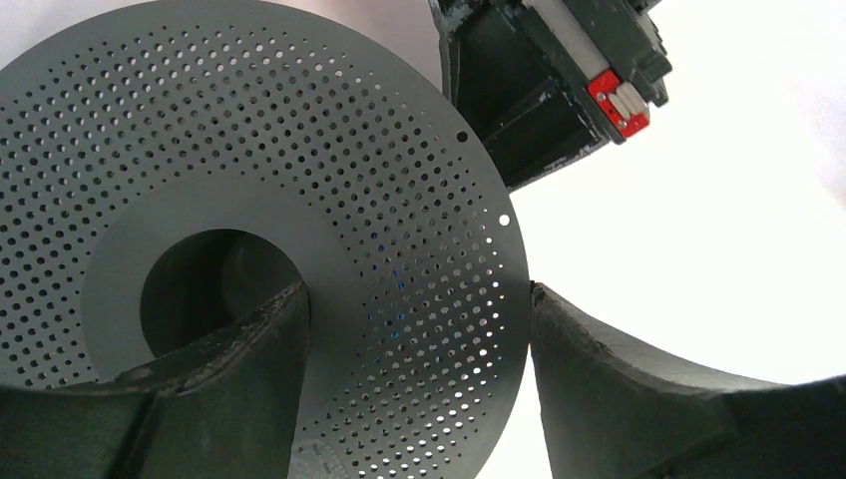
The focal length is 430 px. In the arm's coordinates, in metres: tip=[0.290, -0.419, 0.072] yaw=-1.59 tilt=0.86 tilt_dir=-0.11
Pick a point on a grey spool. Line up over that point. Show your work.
Grey spool: pixel (218, 115)
Where the gripper would land: (420, 292)
Error right in the image ≈ -0.063 m
Error up in the image ≈ 0.058 m
Image right, in the arm's axes = (cos(yaw), sin(yaw)) = (cos(-1.59), sin(-1.59)) = (-0.019, -1.000)
Image up, in the arm's axes = (-sin(yaw), cos(yaw)) = (1.000, -0.019)
Move = error right · image right + error up · image up = -0.063 · (-0.019, -1.000) + 0.058 · (1.000, -0.019) = (0.059, 0.062) m
New position = tip + move = (0.290, -0.419) + (0.059, 0.062) = (0.349, -0.357) m
Distance to move = √(0.059² + 0.062²) = 0.086 m
Already lined up (within 0.02 m)? 0.086 ≥ 0.02, so no
